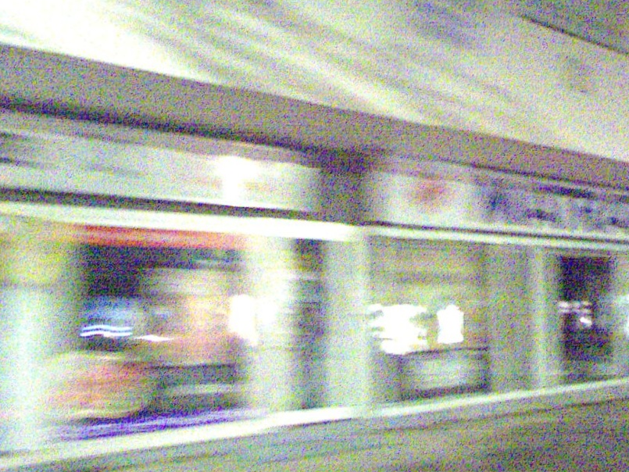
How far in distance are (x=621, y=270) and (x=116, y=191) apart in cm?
775

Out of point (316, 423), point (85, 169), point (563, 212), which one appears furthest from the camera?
point (563, 212)

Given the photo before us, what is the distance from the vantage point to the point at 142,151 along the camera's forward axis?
750 cm

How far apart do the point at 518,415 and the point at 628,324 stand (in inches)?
133

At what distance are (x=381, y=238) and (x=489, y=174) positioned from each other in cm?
172

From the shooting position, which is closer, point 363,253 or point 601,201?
point 363,253

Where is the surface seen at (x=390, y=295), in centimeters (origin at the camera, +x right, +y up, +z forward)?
(91, -68, 917)

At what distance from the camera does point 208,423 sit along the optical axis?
7657 millimetres

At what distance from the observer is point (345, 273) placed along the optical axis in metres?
8.68

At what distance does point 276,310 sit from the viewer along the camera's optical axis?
10095mm

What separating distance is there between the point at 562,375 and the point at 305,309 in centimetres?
418

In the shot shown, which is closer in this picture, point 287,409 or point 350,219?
point 350,219

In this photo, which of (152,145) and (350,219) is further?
(350,219)

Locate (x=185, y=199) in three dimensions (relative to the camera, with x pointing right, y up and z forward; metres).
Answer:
(-1.21, 0.32, 7.79)

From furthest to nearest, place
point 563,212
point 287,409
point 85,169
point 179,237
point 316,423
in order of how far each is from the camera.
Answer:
point 563,212
point 287,409
point 316,423
point 179,237
point 85,169

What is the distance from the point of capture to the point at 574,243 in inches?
429

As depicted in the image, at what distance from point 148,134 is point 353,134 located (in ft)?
6.72

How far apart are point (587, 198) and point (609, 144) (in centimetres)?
188

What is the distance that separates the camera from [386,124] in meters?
7.79

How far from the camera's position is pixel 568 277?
22733mm

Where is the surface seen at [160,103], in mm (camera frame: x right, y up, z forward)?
(-1307, 1100, 7196)

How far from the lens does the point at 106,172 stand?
7328 millimetres

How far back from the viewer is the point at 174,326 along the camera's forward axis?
7635 millimetres
